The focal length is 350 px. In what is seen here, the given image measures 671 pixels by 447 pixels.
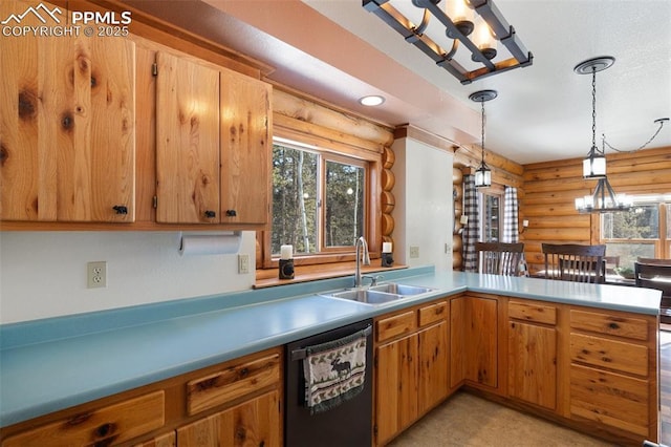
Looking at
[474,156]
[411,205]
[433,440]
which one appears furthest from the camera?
[474,156]

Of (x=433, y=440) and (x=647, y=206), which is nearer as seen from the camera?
(x=433, y=440)

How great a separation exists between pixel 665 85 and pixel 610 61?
0.98 metres

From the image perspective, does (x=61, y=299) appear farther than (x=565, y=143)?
No

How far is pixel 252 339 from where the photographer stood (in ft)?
4.70

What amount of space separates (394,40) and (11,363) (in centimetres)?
244

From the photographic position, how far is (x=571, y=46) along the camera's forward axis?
7.47ft

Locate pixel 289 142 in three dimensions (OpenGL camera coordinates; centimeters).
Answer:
(-34, 61, -258)

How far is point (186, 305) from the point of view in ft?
5.87

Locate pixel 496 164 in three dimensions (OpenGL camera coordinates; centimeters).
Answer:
(258, 95, -554)

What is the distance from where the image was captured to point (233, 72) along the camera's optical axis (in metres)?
1.72

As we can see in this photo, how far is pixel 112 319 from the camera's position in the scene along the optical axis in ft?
5.09

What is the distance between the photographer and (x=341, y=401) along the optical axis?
1719 mm

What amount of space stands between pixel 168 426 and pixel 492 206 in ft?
18.7

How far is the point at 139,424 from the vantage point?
112cm

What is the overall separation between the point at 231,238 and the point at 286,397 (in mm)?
831

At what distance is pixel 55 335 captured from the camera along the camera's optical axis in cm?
141

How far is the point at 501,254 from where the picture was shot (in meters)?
3.57

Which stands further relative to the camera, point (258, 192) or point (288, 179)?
point (288, 179)

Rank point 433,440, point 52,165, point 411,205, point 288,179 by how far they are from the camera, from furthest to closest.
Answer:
point 411,205 → point 288,179 → point 433,440 → point 52,165

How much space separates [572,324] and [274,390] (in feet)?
6.50

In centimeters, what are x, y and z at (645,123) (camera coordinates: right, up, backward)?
(361, 117, -403)

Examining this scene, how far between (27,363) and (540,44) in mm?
3099
